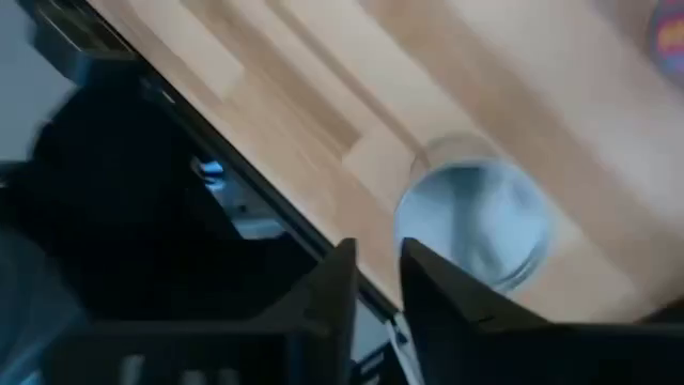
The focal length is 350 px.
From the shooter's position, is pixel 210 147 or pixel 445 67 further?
pixel 210 147

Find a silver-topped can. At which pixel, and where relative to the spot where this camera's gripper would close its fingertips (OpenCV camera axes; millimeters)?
[477, 224], offset (83, 2, 135)

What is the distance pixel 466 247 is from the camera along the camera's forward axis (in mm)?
251

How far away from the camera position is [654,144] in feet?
0.664

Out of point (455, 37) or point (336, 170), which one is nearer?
point (455, 37)

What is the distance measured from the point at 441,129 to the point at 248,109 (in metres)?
0.146

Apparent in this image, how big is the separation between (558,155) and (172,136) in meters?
0.292

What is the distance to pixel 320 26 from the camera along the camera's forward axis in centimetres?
23.7

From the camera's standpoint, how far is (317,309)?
62 millimetres

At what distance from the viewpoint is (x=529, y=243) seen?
0.778ft

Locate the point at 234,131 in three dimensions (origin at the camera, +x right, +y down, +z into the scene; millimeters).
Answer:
(-88, -51, 276)

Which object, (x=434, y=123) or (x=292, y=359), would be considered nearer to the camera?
(x=292, y=359)

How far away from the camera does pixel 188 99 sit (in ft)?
0.919

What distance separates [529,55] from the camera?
20.8cm

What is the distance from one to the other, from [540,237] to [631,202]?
5.5 centimetres

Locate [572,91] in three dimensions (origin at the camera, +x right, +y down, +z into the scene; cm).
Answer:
(13.7, -6.3, 20.7)

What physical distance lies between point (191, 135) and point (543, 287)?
0.964ft

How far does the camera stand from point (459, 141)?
232mm
